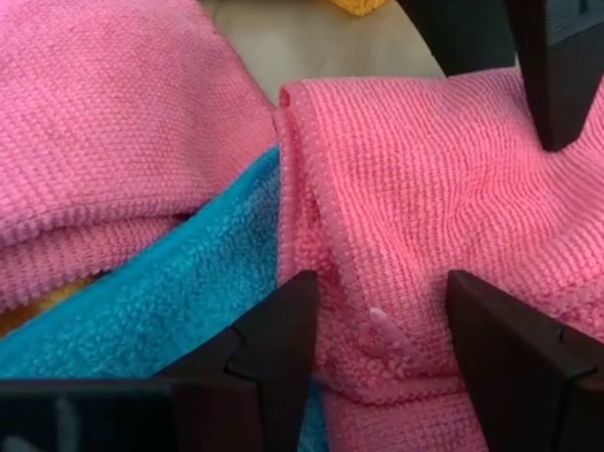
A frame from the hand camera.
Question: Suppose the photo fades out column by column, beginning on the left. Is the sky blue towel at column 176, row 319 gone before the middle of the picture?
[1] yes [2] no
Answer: 1

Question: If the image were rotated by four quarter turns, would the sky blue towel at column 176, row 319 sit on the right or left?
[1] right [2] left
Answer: 2

